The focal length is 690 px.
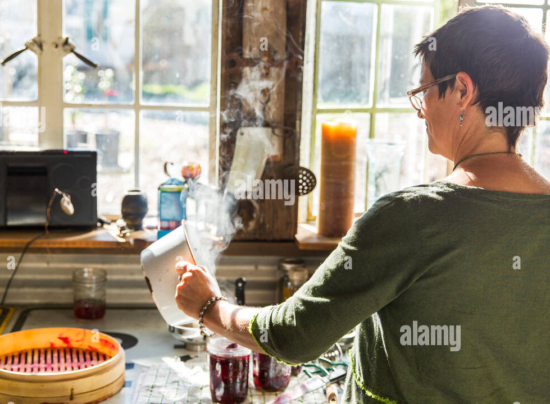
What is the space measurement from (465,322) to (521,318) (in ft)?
0.31

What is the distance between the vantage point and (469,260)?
1.06m

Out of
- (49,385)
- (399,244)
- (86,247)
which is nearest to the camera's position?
(399,244)

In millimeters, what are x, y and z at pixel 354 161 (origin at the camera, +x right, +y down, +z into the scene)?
(267, -134, 2314)

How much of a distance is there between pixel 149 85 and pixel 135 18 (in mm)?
234

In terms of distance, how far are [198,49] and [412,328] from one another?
1610 mm

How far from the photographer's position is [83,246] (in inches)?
88.3

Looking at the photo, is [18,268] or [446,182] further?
[18,268]

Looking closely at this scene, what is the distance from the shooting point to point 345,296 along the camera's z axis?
3.57ft

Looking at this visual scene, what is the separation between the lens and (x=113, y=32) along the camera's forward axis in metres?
2.43

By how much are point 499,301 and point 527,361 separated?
5.2 inches

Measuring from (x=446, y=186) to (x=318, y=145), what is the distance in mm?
1463

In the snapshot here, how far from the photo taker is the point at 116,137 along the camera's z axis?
2483mm

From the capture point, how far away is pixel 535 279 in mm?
1093

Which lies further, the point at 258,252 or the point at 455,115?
the point at 258,252

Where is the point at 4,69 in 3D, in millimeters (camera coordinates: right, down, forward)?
(-946, -465, 2410)

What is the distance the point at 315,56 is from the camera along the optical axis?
8.15 feet

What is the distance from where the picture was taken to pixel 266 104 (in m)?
2.31

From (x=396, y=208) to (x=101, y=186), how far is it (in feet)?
5.49

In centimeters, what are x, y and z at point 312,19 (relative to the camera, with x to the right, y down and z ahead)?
(13, -64, 245)

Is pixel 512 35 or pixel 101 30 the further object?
pixel 101 30

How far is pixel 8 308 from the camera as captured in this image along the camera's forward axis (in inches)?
90.8

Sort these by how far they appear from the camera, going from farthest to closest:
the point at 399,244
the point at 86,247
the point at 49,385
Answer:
the point at 86,247, the point at 49,385, the point at 399,244
